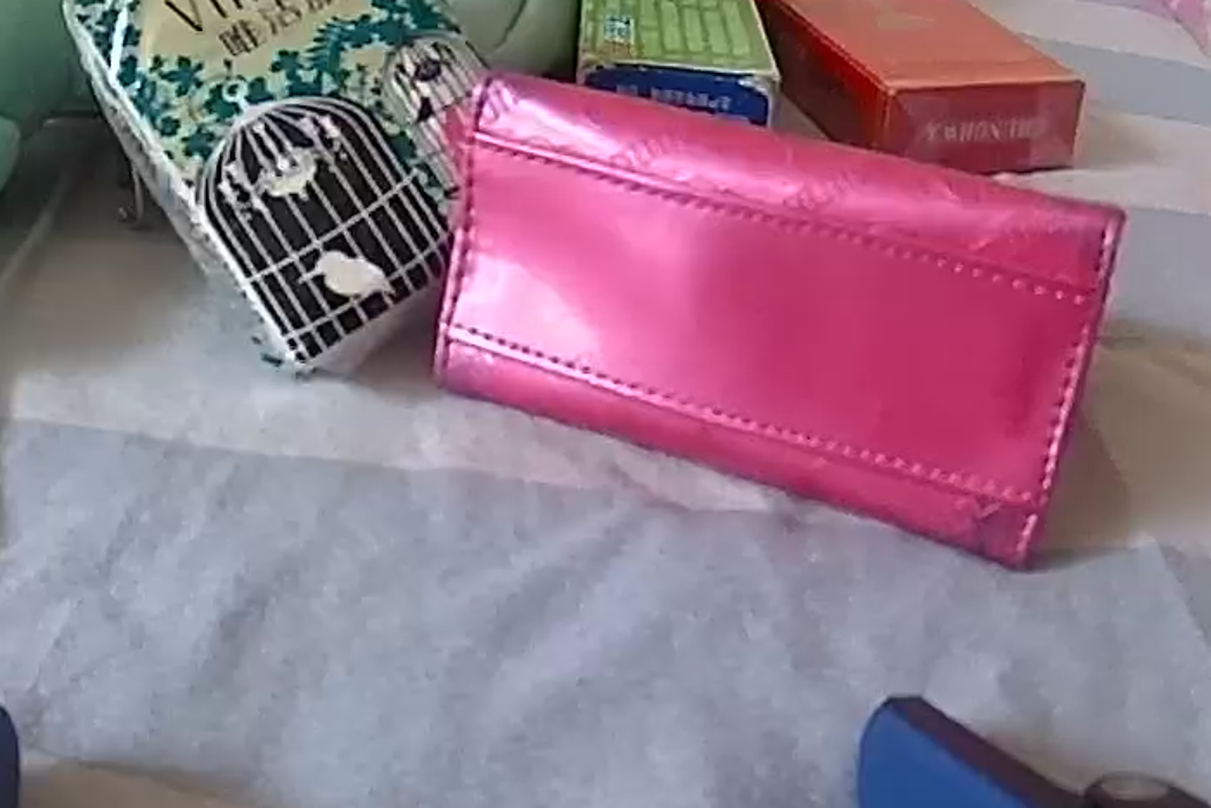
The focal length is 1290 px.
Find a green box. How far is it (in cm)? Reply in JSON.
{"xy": [672, 35], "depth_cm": 26.1}
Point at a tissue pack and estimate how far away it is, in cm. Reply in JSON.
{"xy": [277, 123], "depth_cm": 20.5}
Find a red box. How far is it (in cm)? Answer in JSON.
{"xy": [924, 68], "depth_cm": 27.0}
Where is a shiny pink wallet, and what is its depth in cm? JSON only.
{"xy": [768, 315], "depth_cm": 18.1}
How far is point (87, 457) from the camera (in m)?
0.201
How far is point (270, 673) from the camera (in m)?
0.166
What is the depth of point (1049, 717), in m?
0.155
